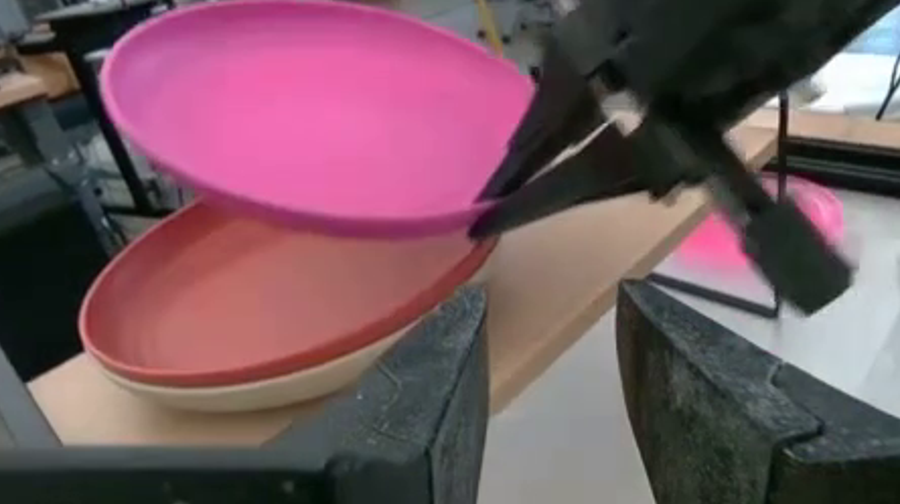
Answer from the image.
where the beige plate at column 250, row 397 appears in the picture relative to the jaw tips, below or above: below
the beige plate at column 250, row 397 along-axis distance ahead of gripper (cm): 10
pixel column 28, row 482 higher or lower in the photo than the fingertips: lower
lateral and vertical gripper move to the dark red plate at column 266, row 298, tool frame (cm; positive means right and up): -12, -9
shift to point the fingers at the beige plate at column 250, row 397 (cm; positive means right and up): -10, -9
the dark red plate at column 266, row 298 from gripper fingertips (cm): 23
